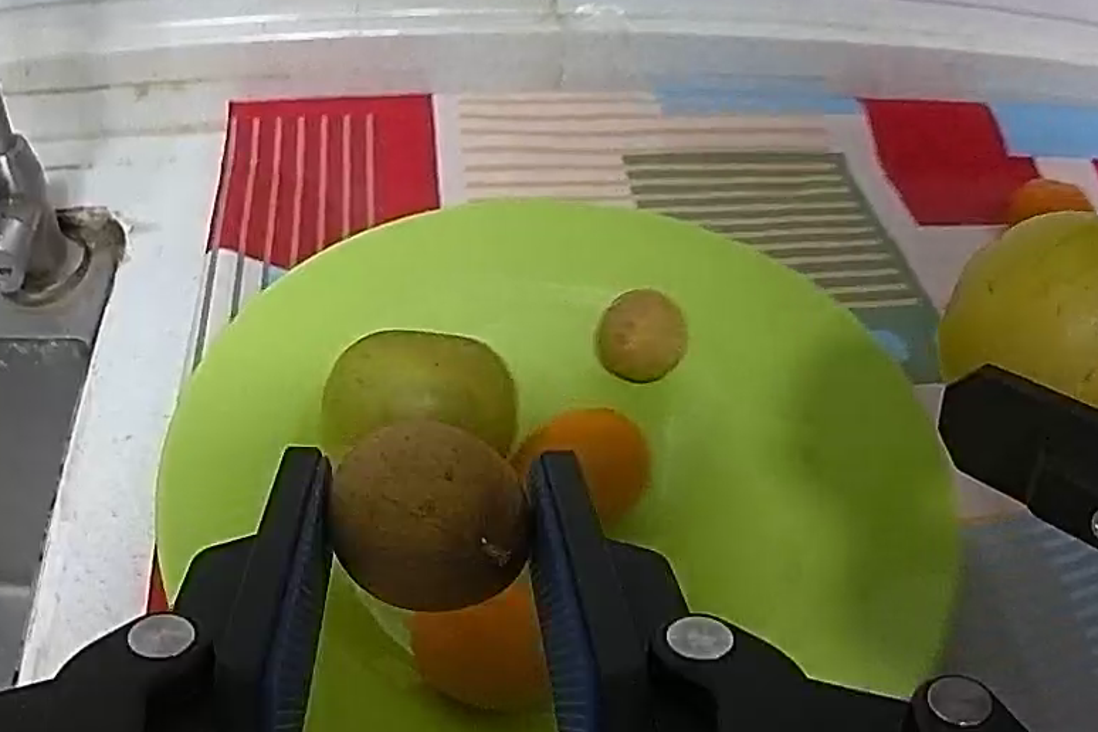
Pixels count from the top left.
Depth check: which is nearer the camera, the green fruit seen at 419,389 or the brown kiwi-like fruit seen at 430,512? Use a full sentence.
Between the green fruit seen at 419,389 and the brown kiwi-like fruit seen at 430,512, the one more in the foreground is the brown kiwi-like fruit.

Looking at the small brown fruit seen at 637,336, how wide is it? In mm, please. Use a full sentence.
The width across the small brown fruit seen at 637,336 works out to 29 mm.

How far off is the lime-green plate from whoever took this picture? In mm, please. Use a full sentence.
The depth of the lime-green plate is 224 mm.

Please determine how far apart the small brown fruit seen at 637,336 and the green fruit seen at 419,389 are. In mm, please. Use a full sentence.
The distance from the small brown fruit seen at 637,336 to the green fruit seen at 419,389 is 79 mm.

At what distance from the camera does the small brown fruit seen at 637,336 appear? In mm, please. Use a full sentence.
From the lens, the small brown fruit seen at 637,336 is about 252 mm away.

